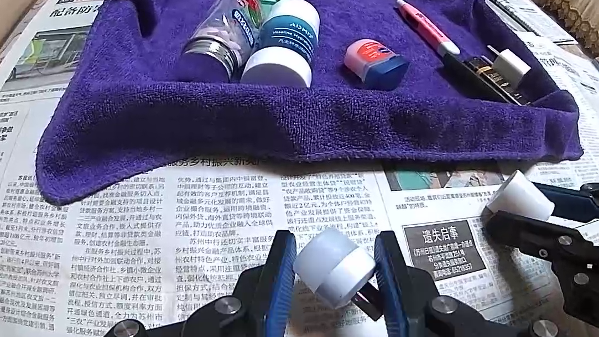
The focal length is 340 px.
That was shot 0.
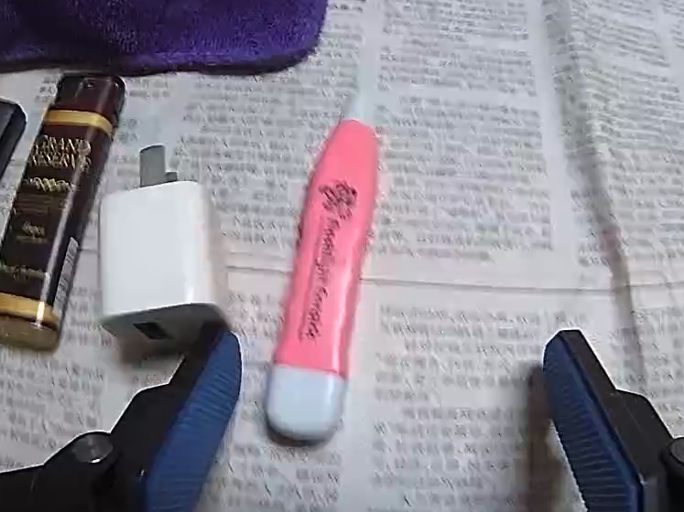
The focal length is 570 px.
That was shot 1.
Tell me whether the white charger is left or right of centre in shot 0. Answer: right
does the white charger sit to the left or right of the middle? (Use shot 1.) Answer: left
